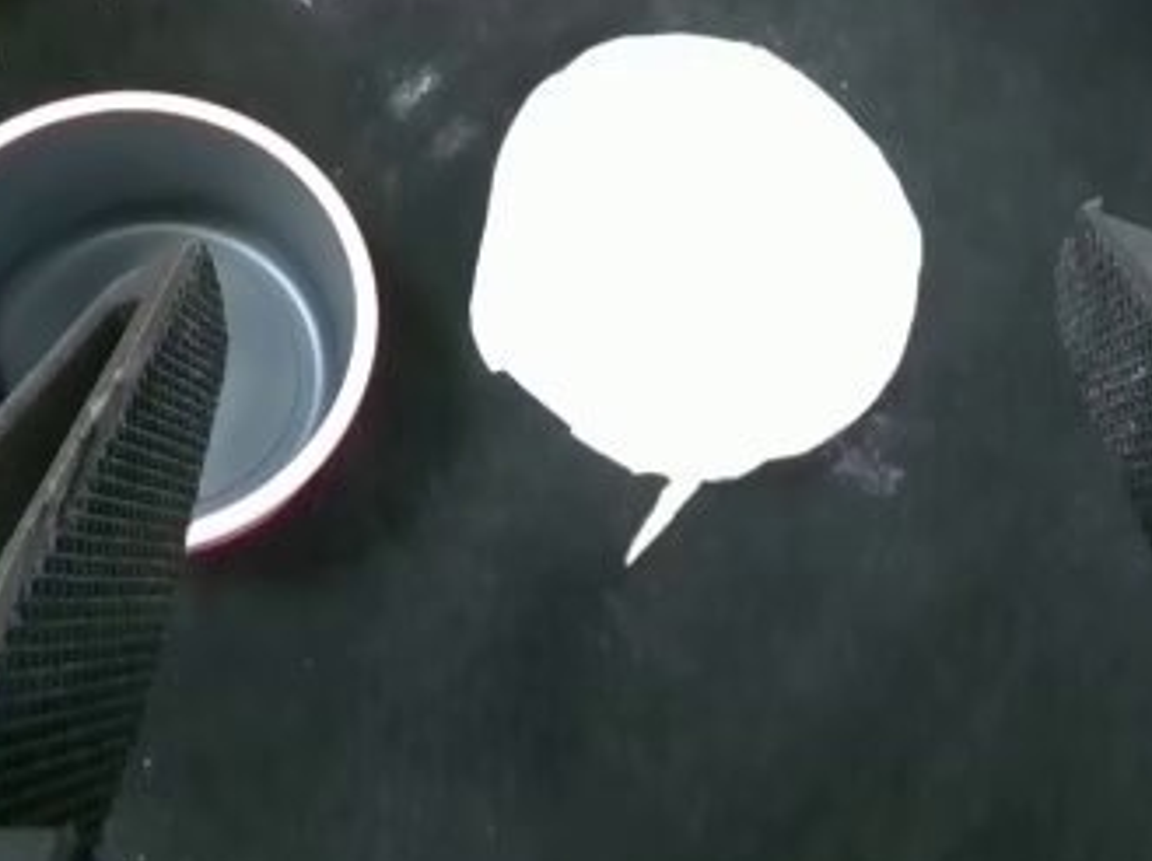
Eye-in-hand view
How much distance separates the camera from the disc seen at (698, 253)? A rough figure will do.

26 cm

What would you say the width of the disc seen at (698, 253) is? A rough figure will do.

10 cm

